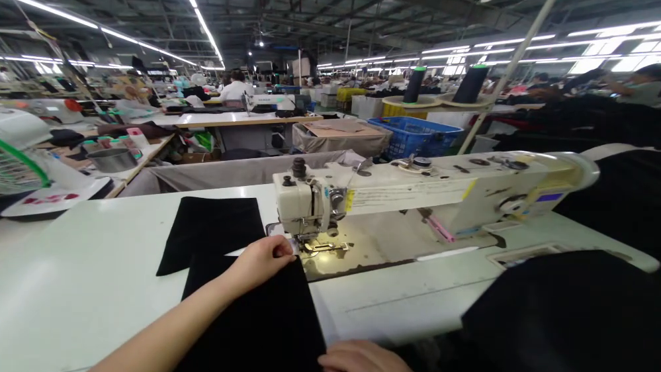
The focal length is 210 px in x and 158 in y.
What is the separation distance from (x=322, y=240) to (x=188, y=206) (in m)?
0.34

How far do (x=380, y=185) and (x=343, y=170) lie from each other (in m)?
0.06

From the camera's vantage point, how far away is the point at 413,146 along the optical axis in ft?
5.26

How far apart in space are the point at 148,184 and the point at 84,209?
0.32 metres

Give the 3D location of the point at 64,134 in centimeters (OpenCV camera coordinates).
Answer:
(-153.8, -39.6, 102.1)

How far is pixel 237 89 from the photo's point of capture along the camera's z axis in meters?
2.38

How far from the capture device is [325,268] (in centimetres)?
37.7

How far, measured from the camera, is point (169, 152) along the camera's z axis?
1.40 m

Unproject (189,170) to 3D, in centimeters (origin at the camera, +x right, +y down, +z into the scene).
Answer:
(-66.4, -9.4, 89.9)

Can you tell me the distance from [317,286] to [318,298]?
21mm

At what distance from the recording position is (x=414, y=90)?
56.1 cm

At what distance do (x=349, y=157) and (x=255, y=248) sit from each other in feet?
2.87

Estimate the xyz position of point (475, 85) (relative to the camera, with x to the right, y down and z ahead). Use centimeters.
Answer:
(37.4, -34.7, 57.4)

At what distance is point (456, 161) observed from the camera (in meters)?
0.38

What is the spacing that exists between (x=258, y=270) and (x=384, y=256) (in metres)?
0.24

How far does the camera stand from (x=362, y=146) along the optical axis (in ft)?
4.76

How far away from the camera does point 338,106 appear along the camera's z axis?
6.26 m

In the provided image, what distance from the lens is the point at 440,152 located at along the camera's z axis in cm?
184.0

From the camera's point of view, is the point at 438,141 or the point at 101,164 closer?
the point at 101,164
